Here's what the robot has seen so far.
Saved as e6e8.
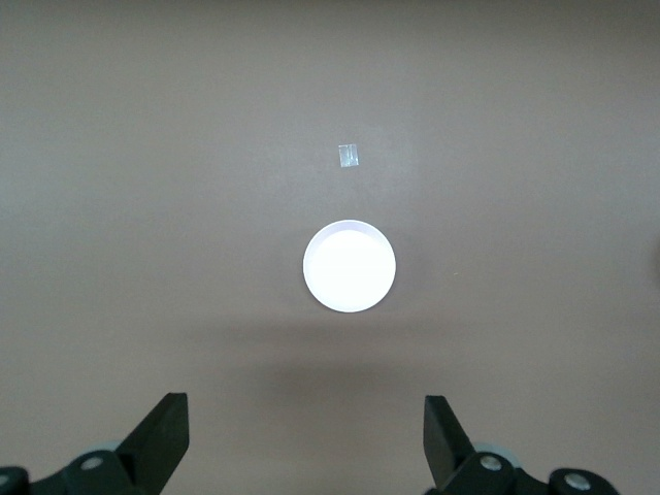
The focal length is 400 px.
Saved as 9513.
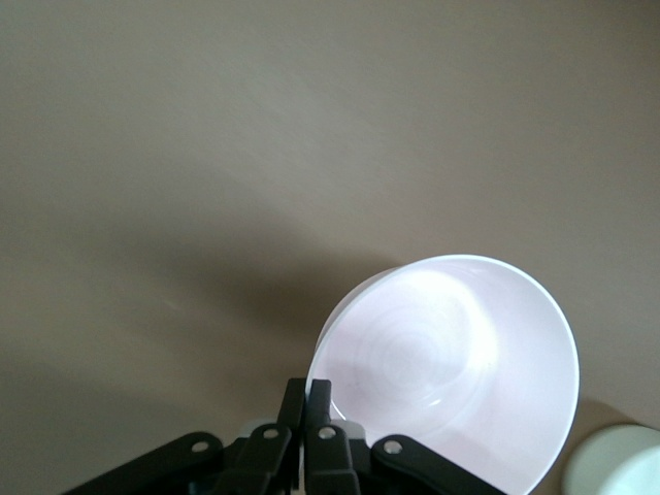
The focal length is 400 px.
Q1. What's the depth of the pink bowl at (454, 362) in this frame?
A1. About 20.8 cm.

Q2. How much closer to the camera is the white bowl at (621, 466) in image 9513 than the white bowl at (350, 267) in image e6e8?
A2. 28.2 cm.

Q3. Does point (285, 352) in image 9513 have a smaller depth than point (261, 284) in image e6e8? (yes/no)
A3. Yes.

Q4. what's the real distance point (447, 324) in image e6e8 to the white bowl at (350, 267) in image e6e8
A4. About 16.1 cm.

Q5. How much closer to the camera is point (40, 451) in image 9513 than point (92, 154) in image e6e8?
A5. 28.3 cm.

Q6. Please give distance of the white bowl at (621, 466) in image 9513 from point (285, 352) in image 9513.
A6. About 24.5 cm.

